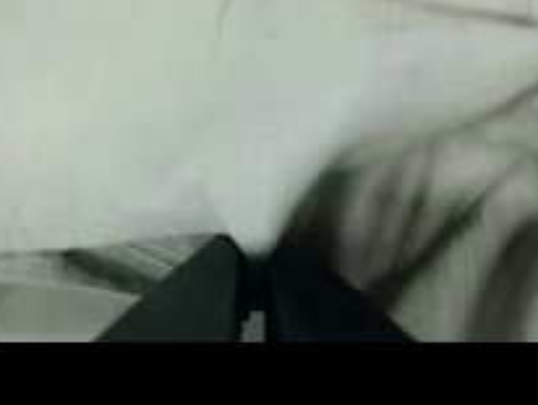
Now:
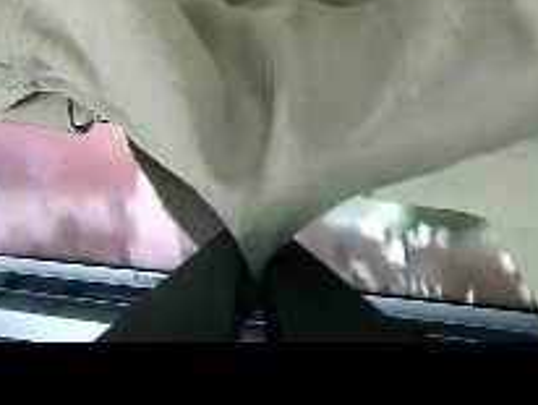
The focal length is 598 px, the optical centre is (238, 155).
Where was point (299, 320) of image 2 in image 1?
on the gripper
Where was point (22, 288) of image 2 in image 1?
out of view
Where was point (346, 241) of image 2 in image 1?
out of view
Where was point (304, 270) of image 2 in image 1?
on the gripper
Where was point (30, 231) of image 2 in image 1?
out of view
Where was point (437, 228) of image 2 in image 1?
out of view
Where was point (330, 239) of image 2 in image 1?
out of view
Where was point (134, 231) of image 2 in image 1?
out of view
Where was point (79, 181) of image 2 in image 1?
out of view
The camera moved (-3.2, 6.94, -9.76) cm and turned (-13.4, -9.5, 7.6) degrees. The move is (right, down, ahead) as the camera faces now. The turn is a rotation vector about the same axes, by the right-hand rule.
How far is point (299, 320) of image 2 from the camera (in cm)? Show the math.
In image 1: it moves with the camera, so can't triangulate
Depth ≈ 10.7 cm
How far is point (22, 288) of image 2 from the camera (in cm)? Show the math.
In image 1: out of view, so can't triangulate
Depth ≈ 44.7 cm
